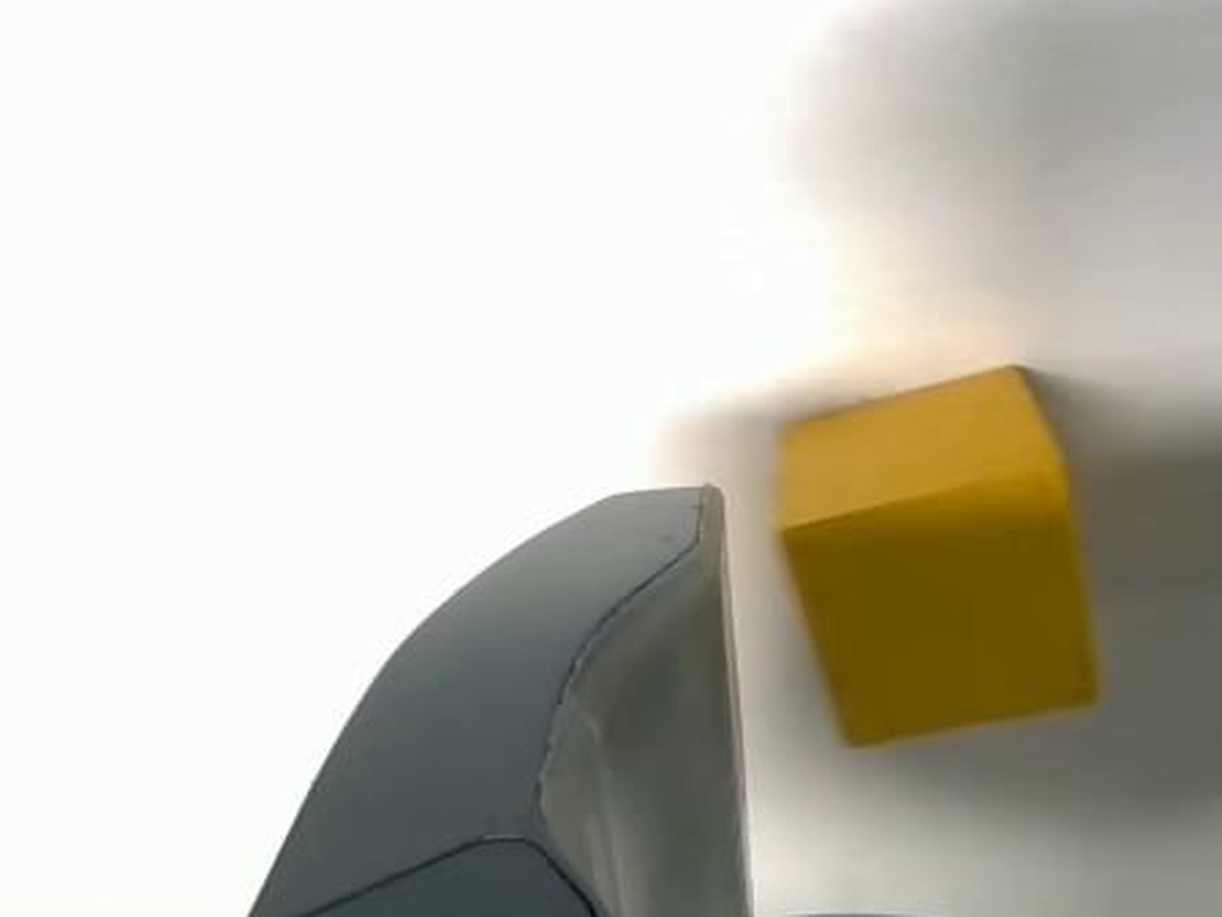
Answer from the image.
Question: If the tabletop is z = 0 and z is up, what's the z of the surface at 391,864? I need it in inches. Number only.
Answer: 4.7

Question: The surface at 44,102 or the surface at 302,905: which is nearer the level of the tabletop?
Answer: surface at 44,102

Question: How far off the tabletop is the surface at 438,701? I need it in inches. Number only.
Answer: 4.1

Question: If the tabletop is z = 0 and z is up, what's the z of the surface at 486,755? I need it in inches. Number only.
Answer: 4.3

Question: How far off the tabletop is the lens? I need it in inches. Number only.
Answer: 6.7

